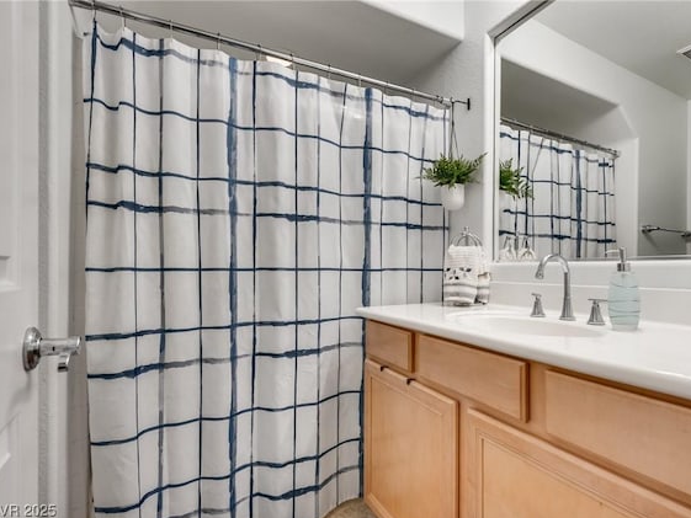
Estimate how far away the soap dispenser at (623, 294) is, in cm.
100.8
